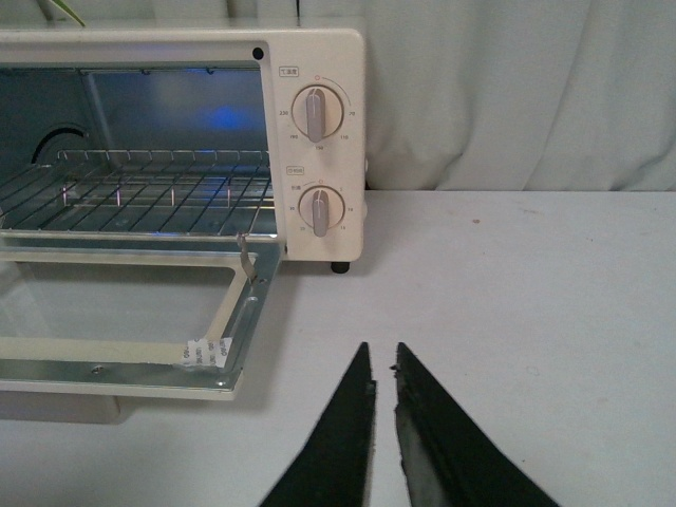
Out of the pale curtain at 518,95 and the open door at 128,318, which one is the farther away?
The pale curtain.
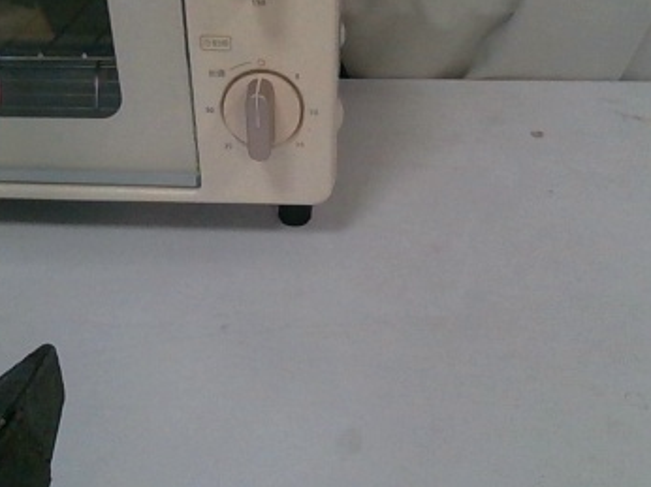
Out of the point at 589,17 and the point at 480,196, which one is the farther away?
The point at 589,17.
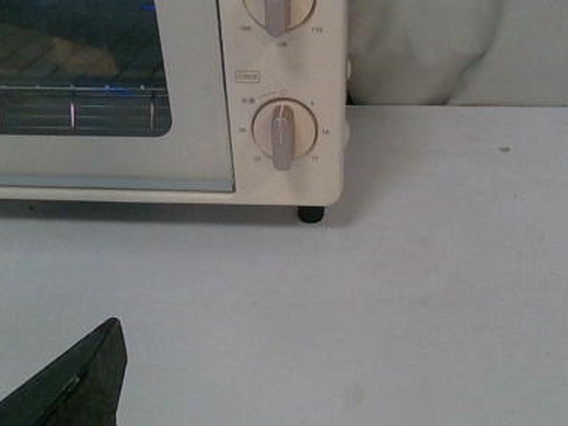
Out of the oven at 280,155 and the point at 416,161, which one is the farther away?
The point at 416,161.
